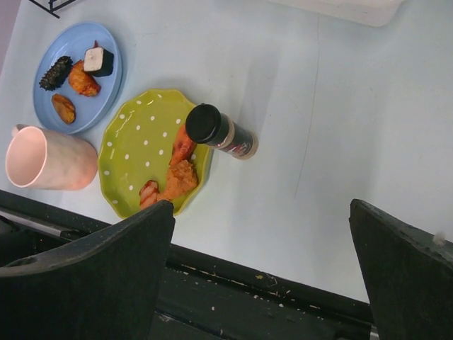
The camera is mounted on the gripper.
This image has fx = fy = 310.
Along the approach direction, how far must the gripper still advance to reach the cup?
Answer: About 0.195 m.
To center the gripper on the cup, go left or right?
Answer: Left.
